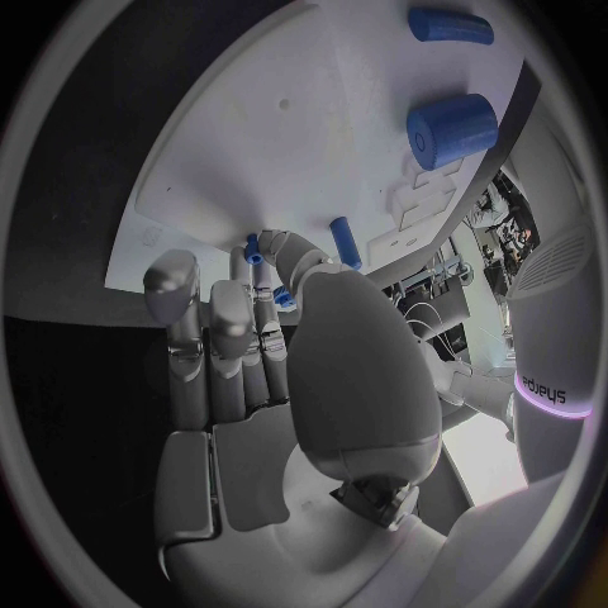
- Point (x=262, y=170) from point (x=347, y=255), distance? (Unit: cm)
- about 8 centimetres
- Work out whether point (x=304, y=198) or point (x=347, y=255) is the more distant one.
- point (x=347, y=255)
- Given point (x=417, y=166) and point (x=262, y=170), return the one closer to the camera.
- point (x=262, y=170)
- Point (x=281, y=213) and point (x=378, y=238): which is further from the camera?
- point (x=378, y=238)
